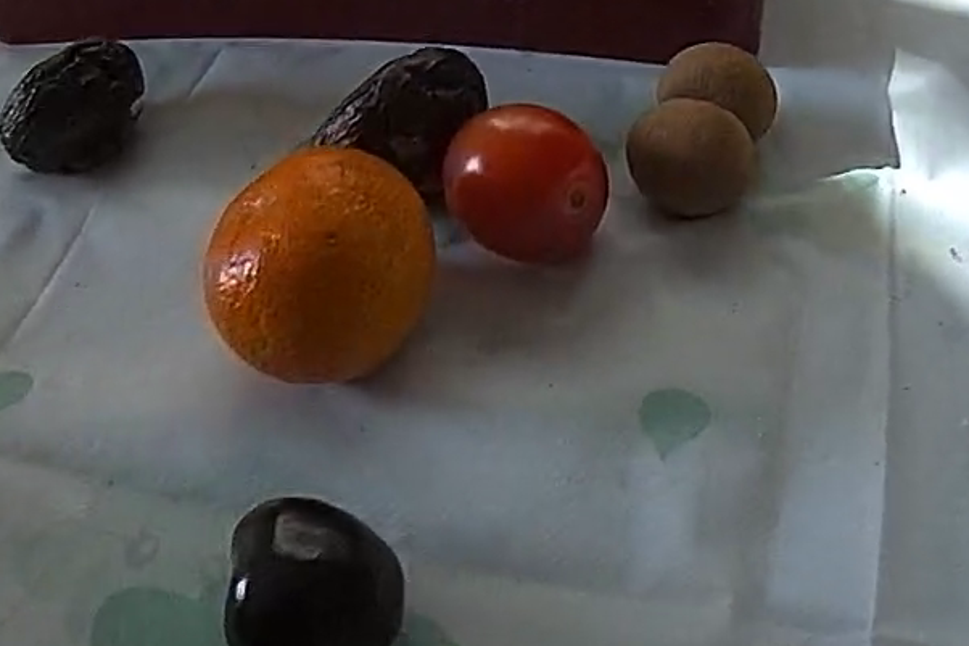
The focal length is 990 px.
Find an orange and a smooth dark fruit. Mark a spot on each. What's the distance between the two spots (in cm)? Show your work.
Orange: pixel (322, 261), depth: about 14.9 cm
Smooth dark fruit: pixel (314, 611), depth: about 13.0 cm
Gap across the image: about 5.1 cm
Depth gap = 14.9 - 13.0 = 1.9 cm
Distance = sqrt(gap across the image^2 + depth gap^2) = sqrt(5.1^2 + 1.9^2) = 5.4 cm
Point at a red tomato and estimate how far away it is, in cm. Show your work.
Location: (528, 181)
Edges: (450, 149), (602, 215)
Size in the image = sqrt((602 - 450)^2 + (215 - 149)^2) = 166 px
Physical size: about 3.0 cm
Distance from the camera = focal length * physical size / size in the image = 990 * 3.0 / 166 = 17.9 cm
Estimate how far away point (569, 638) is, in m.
0.145
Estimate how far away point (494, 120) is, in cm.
17.4
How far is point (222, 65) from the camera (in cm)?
23.8
